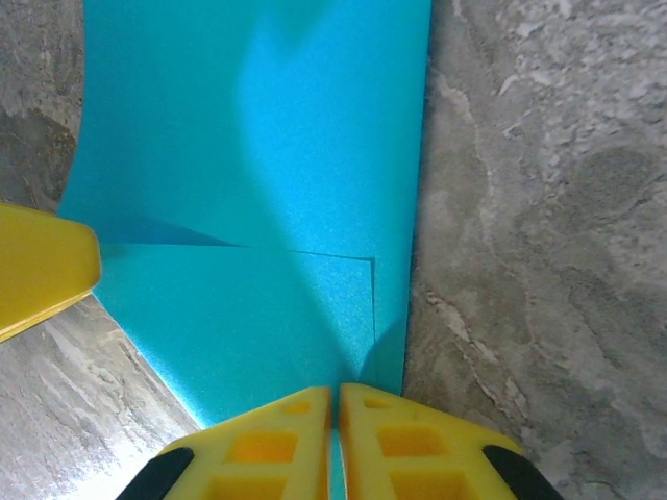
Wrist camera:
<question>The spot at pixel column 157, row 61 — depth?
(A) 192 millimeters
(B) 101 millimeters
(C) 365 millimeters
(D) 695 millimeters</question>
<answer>B</answer>
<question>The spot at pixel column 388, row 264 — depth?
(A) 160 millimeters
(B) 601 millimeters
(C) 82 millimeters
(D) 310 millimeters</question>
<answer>C</answer>
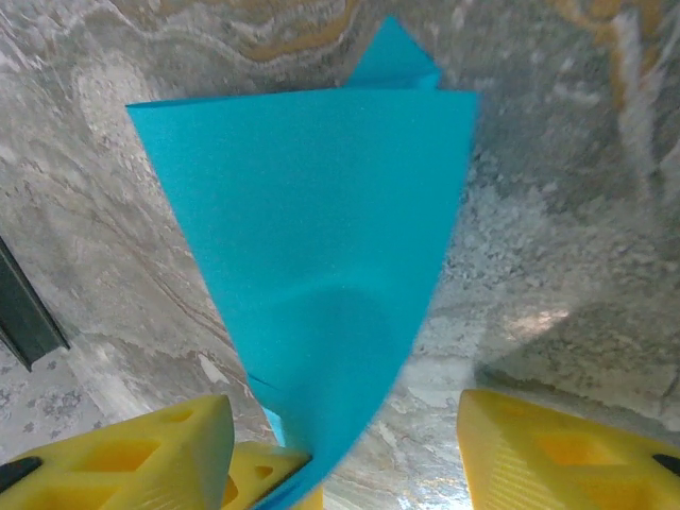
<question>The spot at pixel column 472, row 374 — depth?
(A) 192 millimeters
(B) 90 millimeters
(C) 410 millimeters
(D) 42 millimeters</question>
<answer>B</answer>
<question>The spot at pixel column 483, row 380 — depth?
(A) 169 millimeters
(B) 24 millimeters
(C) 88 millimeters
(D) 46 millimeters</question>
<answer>C</answer>
